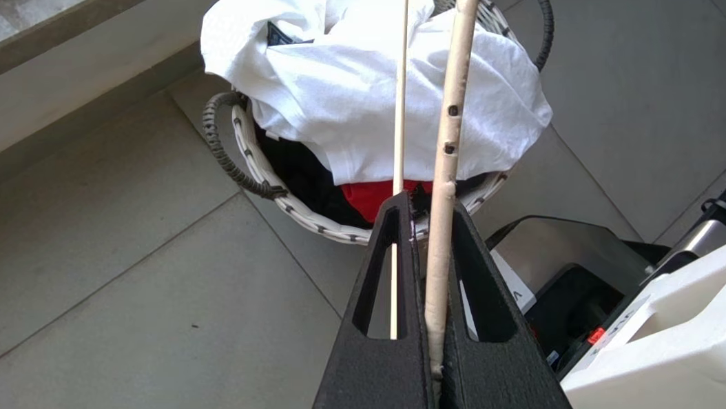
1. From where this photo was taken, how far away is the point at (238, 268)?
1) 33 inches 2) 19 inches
1) 33 inches
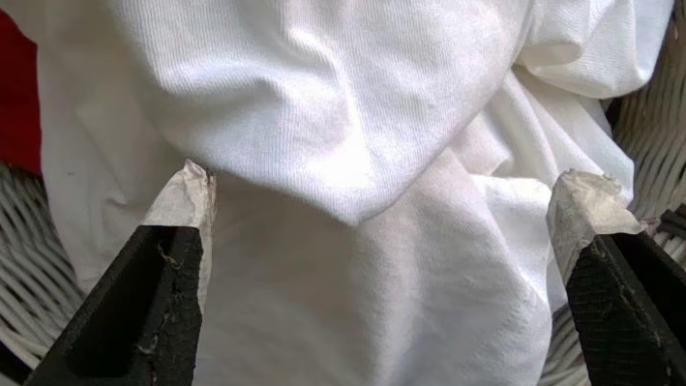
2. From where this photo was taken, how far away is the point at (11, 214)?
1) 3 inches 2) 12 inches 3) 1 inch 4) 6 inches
2) 12 inches
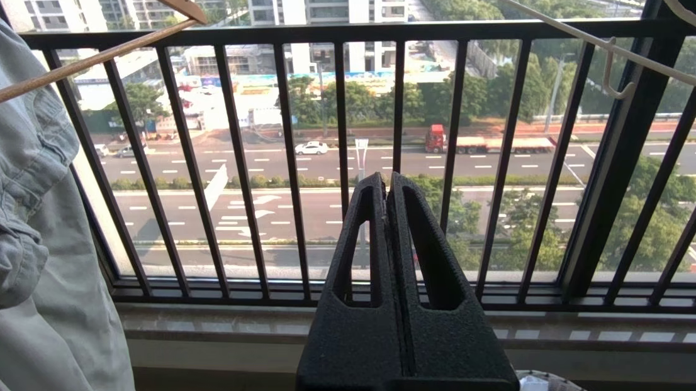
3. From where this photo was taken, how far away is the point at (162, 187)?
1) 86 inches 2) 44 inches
2) 44 inches
